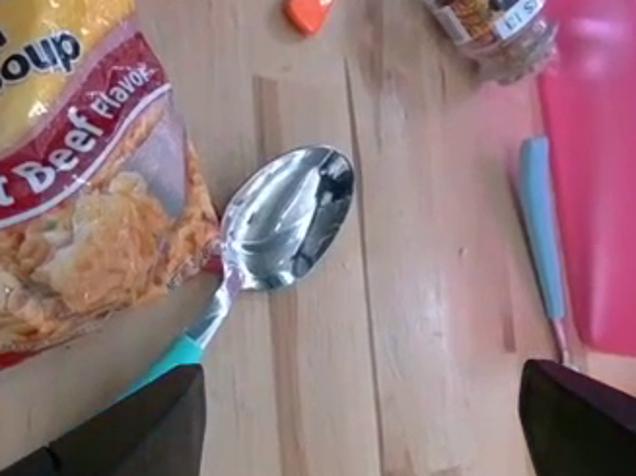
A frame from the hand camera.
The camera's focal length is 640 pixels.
Q1. With left and right reversed by mistake, which of the teal-handled spoon at (284, 226) or the small jar at (487, 0) would be picked as 'the one on the left'?
A1. the small jar

Q2. If the arm picks up objects in order from the left of the image to the right, which does it grab first, the teal-handled spoon at (284, 226) or the small jar at (487, 0)?
A2. the teal-handled spoon

